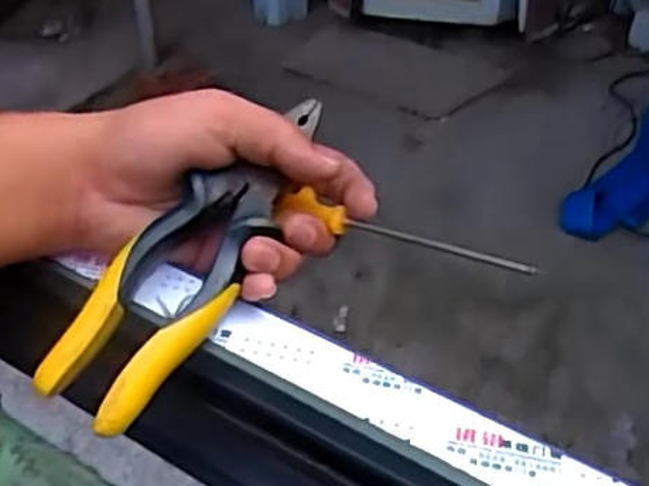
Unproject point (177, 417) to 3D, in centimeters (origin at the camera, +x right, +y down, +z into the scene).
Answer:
(-7.4, 8.8, 42.9)

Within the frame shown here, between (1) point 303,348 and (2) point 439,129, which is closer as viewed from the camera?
(1) point 303,348

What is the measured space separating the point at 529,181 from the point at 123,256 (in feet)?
6.464

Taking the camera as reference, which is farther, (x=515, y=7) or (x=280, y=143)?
(x=515, y=7)

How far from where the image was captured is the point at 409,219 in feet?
7.409

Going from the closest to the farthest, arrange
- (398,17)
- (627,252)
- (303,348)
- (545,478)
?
(545,478), (303,348), (627,252), (398,17)

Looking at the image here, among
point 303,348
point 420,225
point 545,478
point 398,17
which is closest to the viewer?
point 545,478

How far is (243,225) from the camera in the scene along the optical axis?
16.23 inches

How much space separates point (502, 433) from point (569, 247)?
70.46 inches

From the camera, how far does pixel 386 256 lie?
83.63 inches

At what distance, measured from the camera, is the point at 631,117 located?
2.491m

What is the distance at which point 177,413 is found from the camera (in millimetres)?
427

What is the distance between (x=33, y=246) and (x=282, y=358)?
0.464ft

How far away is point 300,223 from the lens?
1.397 feet

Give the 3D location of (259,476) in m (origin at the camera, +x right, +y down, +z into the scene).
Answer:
(-0.032, 0.117, 0.423)

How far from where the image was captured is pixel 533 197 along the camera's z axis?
2.221m

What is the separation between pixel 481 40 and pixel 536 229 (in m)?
0.876

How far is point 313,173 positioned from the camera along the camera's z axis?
1.388 ft

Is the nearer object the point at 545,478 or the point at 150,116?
the point at 545,478

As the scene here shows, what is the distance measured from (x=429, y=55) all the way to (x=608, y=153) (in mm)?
681

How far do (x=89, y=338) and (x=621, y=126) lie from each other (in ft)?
7.756

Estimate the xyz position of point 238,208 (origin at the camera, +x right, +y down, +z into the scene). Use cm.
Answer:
(-4.3, -1.7, 42.0)

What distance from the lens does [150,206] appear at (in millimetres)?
427
